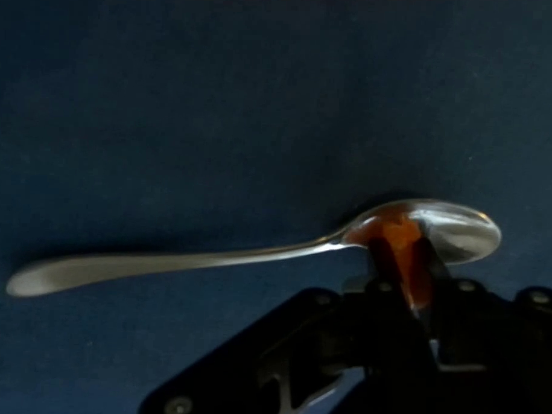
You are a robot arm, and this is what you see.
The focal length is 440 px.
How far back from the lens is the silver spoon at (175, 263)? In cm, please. 16.4 centimetres.
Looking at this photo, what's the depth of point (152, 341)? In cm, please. 18.3 centimetres.
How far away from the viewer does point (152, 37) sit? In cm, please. 13.1 centimetres.
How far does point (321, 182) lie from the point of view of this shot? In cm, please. 15.7 centimetres.
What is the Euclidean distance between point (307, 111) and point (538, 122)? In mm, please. 87 millimetres.
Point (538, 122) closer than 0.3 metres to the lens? Yes.
